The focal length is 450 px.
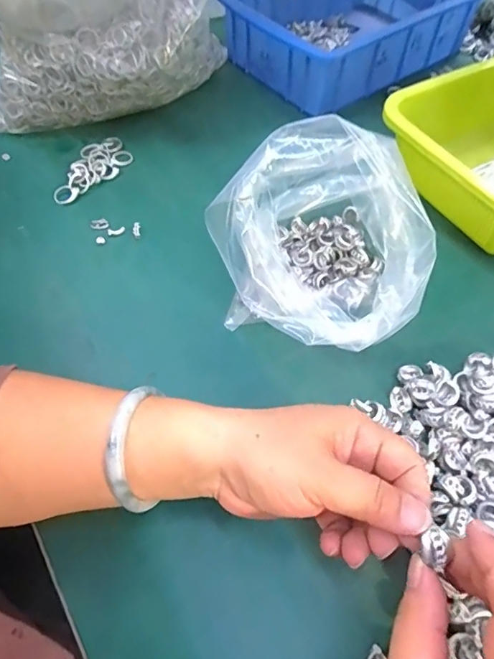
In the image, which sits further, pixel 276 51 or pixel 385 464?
pixel 276 51

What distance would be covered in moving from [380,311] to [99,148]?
0.35 m

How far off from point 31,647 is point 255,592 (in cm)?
11.9

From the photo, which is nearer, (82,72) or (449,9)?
(82,72)

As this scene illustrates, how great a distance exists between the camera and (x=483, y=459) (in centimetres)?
30.1

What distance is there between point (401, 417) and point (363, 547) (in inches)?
4.40

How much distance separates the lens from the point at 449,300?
0.39m

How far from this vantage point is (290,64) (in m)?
0.49

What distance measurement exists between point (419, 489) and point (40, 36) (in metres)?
0.48

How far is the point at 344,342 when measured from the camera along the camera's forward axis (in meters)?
0.32

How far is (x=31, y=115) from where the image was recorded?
47.2cm

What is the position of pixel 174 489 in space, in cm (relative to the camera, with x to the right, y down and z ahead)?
(-4.1, 8.7, 25.8)

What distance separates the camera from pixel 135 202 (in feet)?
1.45

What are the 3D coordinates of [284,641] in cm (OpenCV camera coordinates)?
(2.0, 17.0, 26.6)

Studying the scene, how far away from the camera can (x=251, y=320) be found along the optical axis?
37.3 cm

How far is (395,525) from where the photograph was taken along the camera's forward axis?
21.9 centimetres

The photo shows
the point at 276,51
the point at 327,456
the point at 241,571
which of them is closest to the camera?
the point at 327,456

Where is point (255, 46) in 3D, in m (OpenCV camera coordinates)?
(0.011, -0.347, 0.526)

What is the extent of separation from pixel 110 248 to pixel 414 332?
0.911ft

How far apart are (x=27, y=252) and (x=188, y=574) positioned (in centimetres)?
30.1

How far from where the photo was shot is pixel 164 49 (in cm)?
42.5

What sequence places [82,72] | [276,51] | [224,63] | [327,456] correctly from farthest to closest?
1. [224,63]
2. [276,51]
3. [82,72]
4. [327,456]
